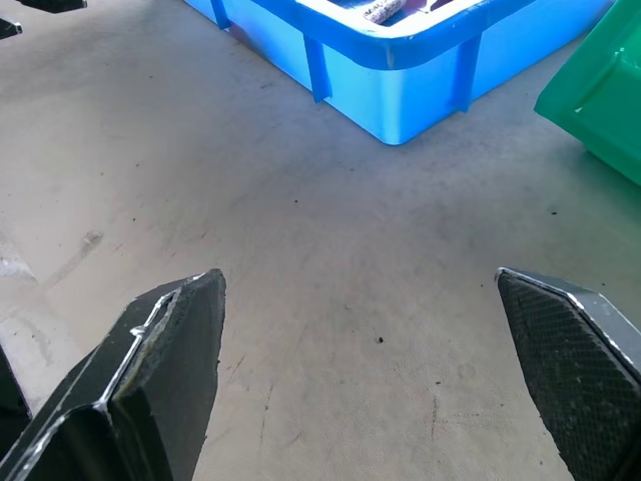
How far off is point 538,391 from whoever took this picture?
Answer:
About 82 mm from the camera.
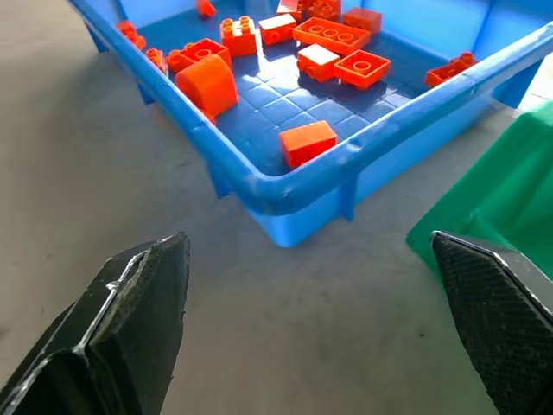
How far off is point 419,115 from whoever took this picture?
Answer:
About 149 mm from the camera.
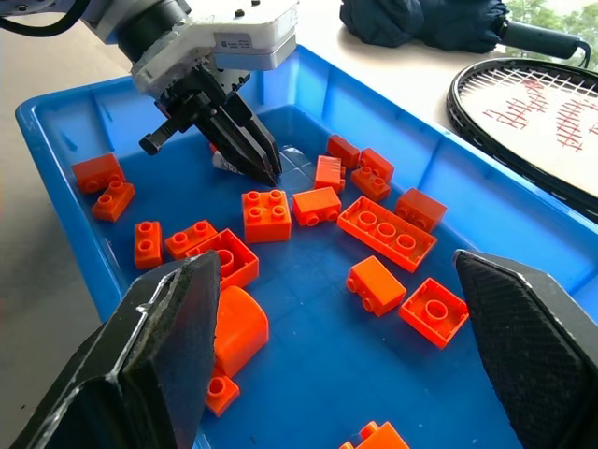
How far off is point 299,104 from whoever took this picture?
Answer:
About 350 mm from the camera.
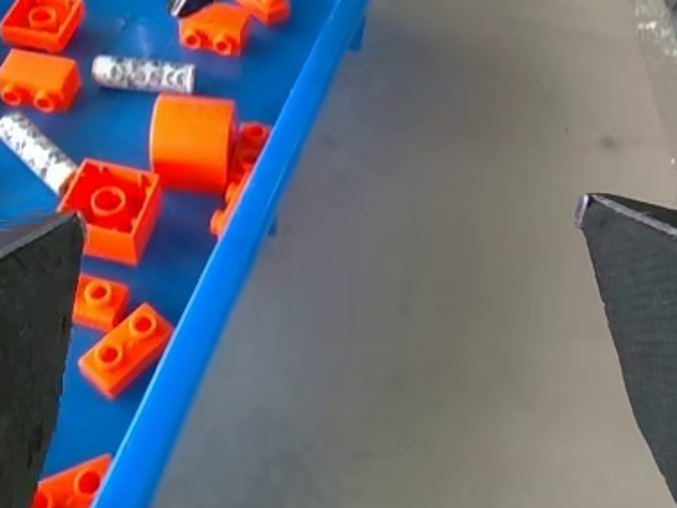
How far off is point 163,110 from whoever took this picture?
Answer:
About 259 mm from the camera.
